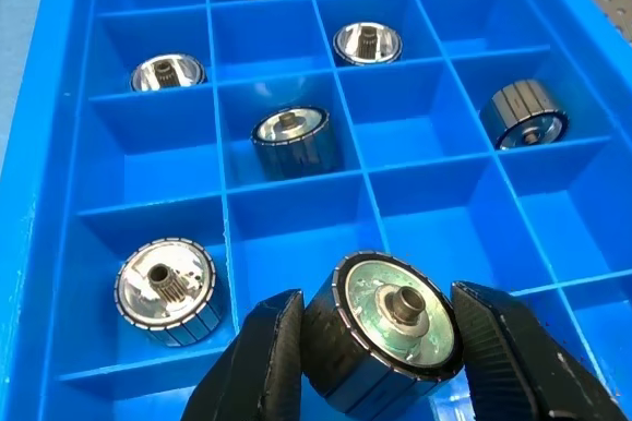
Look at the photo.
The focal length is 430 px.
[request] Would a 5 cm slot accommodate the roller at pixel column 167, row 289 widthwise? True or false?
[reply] True.
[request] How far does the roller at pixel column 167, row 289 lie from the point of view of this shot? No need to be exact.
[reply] 13 cm.
